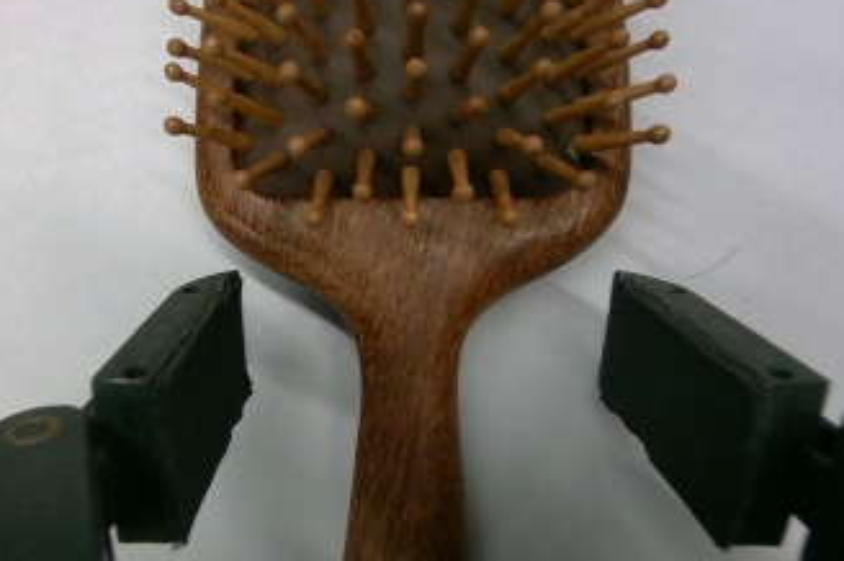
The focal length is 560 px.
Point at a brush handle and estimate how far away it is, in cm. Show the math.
Pixel: (407, 546)
Edge pixels: (358, 442), (459, 442)
Apparent size = 459 − 358 = 101 px
True size ≈ 1.8 cm
Distance from the camera = focal length × true size / apparent size = 560 × 1.8 / 101 = 10.0 cm
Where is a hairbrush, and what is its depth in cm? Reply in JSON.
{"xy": [410, 129], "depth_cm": 8.3}
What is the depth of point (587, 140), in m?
0.084
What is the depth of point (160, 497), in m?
0.066
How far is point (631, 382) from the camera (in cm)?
8.5
